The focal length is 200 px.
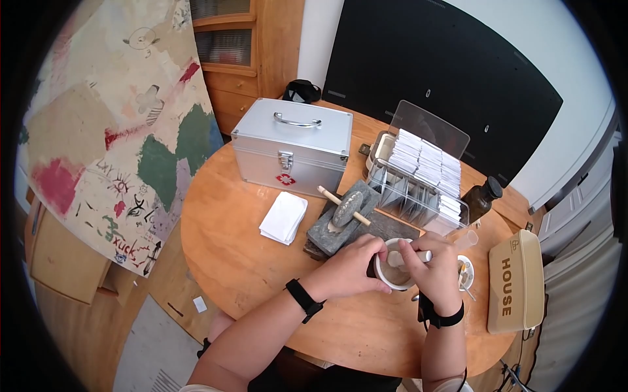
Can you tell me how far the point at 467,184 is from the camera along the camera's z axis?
0.988 meters

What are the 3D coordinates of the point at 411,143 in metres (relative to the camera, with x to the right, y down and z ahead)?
(0.238, -0.130, 0.487)

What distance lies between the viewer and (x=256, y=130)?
366mm

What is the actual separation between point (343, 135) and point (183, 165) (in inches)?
42.26

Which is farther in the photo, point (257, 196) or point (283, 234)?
point (257, 196)

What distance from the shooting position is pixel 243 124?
0.371 metres

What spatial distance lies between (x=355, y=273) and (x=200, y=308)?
100.5 cm

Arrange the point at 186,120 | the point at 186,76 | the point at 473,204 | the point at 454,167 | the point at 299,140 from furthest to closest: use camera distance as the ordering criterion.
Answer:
the point at 186,120 > the point at 186,76 > the point at 454,167 > the point at 473,204 > the point at 299,140

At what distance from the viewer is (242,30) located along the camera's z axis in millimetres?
738

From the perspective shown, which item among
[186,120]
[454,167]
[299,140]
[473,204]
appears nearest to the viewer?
[299,140]

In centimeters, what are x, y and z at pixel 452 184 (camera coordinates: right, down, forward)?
(34.6, -2.3, 45.2)

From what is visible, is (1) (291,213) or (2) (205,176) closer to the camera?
(1) (291,213)

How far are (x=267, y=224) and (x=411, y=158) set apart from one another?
37.2cm

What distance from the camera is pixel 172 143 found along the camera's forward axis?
34.02 inches

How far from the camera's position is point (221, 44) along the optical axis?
0.796 m

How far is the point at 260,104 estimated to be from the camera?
0.410 metres

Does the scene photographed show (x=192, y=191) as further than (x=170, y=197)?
No

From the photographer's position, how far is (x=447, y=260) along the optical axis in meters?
0.230

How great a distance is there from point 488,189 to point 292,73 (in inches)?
47.93

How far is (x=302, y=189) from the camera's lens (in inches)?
18.24

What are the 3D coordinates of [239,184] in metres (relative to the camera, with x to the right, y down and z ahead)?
(-0.208, -0.022, 0.481)

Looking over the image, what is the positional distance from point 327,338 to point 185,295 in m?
0.979

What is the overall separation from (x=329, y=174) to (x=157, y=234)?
1.140m
